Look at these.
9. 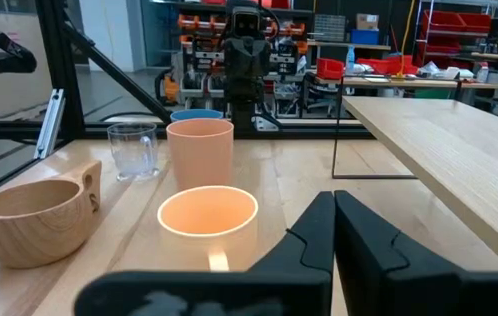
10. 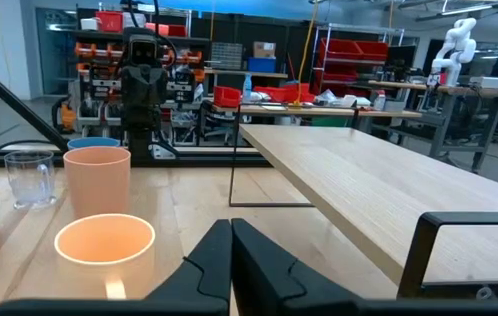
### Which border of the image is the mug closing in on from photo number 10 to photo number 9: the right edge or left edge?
Right edge

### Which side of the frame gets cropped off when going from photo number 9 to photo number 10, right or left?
Left

